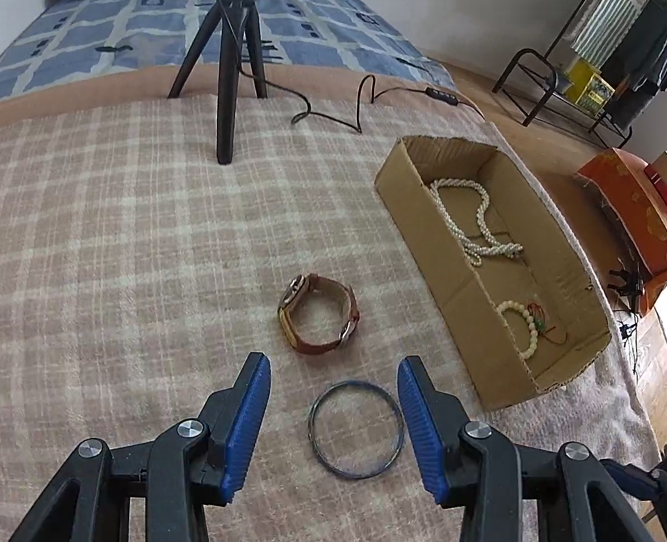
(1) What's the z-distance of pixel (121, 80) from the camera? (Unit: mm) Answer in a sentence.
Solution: It's about 338 mm away.
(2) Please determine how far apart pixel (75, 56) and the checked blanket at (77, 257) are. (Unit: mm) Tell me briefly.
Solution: roughly 451 mm
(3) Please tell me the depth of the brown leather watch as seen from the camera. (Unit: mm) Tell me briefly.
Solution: 262 mm, roughly.
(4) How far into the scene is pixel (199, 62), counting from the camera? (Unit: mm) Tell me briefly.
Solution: Estimated at 399 mm.
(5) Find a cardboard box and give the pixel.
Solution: (448, 280)
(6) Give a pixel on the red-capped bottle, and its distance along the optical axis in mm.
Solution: I can't answer that: there isn't a red-capped bottle in the photo.
